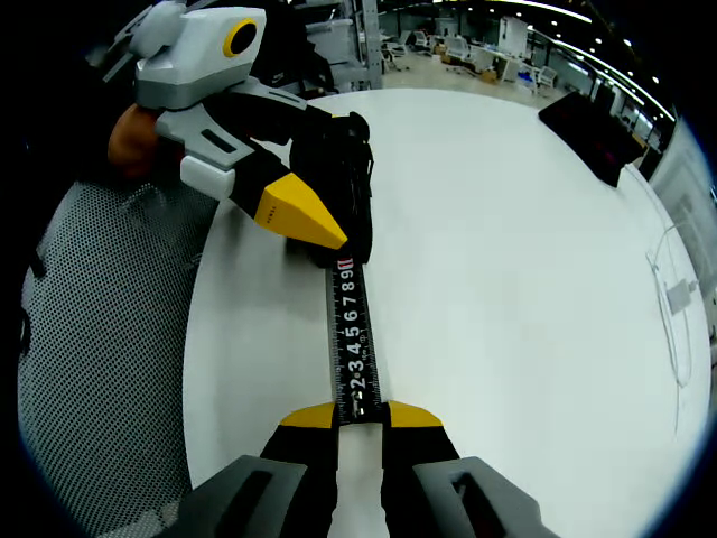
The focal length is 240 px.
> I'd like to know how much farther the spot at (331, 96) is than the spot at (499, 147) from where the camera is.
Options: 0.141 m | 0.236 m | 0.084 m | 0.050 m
0.141 m
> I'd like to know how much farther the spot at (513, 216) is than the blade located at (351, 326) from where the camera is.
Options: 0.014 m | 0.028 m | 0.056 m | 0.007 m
0.056 m
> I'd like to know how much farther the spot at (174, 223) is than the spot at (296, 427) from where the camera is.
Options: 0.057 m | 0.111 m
0.111 m
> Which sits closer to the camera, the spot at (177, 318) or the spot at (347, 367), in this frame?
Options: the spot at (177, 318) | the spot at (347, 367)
the spot at (347, 367)
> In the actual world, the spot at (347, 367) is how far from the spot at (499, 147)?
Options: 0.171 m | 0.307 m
0.307 m
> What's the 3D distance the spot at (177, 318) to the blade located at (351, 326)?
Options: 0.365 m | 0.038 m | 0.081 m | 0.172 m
0.172 m
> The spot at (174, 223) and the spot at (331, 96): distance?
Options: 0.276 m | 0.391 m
0.391 m
